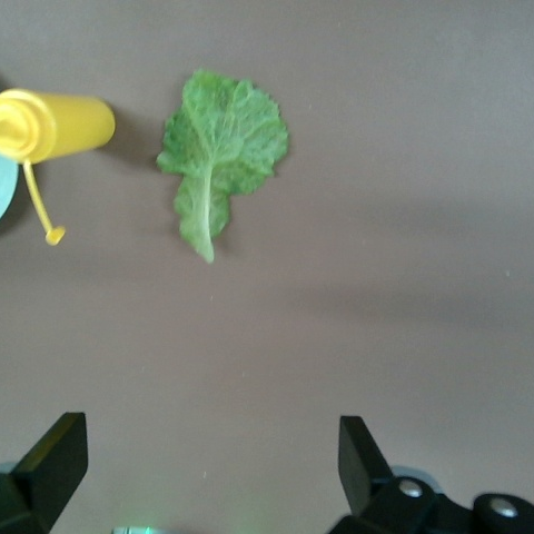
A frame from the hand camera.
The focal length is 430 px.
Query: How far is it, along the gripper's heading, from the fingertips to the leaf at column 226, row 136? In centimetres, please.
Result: 25.9 cm
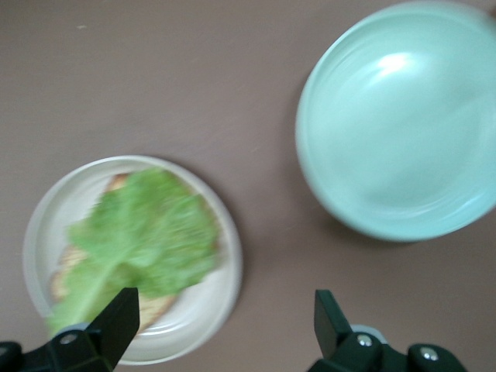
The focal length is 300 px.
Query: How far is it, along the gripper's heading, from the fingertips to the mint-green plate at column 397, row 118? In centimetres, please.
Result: 12.7 cm
